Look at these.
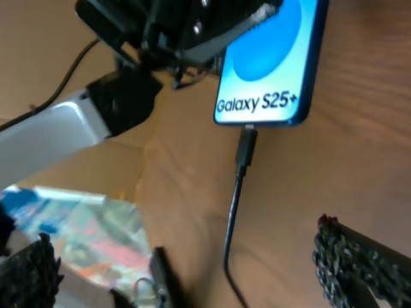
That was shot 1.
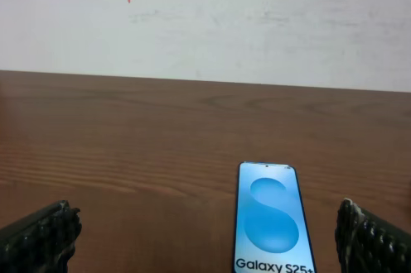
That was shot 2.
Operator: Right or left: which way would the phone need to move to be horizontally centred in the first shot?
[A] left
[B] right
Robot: [A] left
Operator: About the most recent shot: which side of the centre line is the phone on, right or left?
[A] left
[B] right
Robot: [B] right
